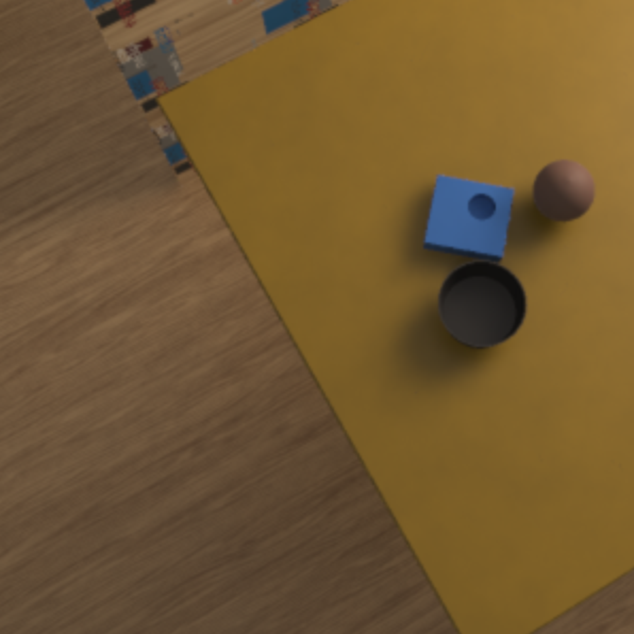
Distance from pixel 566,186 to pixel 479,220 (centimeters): 8.6
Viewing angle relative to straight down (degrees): 14
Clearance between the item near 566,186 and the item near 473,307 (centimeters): 6.5
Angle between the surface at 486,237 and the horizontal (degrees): 0
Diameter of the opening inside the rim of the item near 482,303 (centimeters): 7.6
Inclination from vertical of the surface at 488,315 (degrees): 90
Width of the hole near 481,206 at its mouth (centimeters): 2.6
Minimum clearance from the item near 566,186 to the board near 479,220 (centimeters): 1.7
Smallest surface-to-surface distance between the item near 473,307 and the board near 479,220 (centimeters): 1.3
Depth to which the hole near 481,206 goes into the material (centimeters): 1.1
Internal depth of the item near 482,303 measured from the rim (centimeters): 3.1
